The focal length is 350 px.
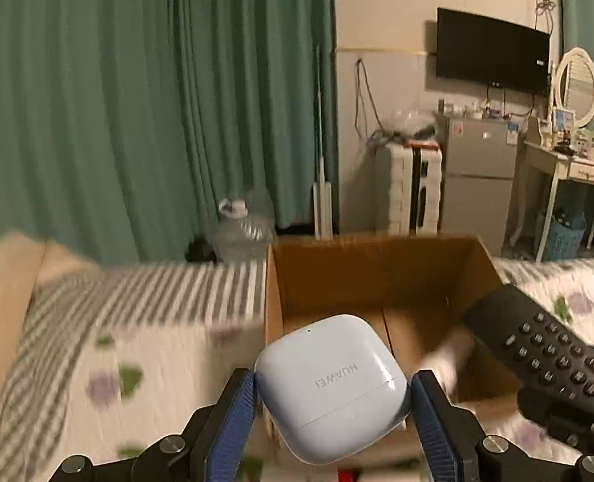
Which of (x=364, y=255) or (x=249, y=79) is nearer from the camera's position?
(x=364, y=255)

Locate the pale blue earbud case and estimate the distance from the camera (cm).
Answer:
(332, 388), 10.1 cm

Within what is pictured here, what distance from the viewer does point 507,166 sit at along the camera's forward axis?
158.7 cm

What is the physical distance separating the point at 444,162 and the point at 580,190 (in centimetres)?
110.9

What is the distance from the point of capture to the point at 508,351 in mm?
139

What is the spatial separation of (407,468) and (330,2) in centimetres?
215.1

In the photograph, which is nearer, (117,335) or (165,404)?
(165,404)

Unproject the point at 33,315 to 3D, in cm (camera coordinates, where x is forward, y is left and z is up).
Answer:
(44.8, 43.6, -10.2)

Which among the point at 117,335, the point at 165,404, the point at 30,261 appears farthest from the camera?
the point at 30,261

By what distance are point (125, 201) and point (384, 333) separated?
1.428 metres

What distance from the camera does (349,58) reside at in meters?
1.830

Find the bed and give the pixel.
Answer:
[60,411]

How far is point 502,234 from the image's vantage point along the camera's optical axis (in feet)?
5.717

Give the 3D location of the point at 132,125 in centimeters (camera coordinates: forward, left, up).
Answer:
(146.1, 77.0, 55.7)

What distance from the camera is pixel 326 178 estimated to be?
2173mm

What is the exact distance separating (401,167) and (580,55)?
1494mm

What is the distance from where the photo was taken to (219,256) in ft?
5.310

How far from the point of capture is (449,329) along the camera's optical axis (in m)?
0.376

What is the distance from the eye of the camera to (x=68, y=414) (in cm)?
29.3
